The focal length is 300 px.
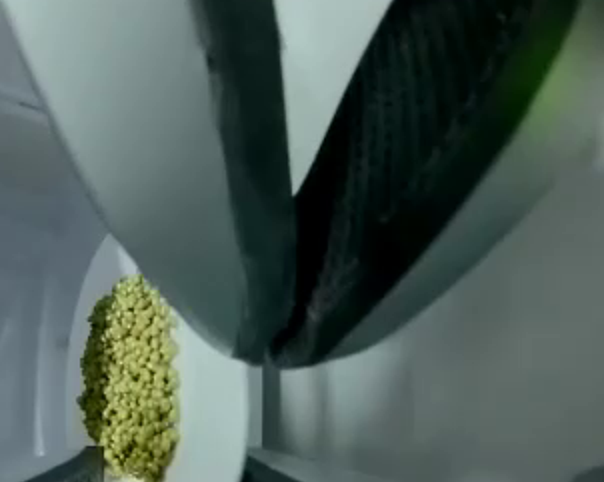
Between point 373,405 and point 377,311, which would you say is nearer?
point 377,311

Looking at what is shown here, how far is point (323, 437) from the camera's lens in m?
0.134

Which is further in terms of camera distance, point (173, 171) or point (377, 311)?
point (377, 311)

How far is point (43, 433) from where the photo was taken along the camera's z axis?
19.1cm

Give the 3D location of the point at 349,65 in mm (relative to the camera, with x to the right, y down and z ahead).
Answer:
(32, -99, 175)

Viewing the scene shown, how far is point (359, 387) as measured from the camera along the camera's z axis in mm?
133

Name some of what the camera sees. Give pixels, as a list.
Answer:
- plate (207, 417)

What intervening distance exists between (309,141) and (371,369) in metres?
0.124

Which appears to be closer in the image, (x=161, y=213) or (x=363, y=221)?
(x=161, y=213)

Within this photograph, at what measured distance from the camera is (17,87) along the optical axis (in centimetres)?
10.8

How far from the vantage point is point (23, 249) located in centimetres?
20.7

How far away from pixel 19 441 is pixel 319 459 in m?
0.300

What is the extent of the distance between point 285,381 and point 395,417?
5.9 centimetres

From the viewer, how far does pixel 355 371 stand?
0.136m

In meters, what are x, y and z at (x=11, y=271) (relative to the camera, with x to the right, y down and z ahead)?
(-0.269, 0.018, 0.196)

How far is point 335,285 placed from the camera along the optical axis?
0.070 m

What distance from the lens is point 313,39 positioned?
0.195 meters

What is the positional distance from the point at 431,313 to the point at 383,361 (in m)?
0.028
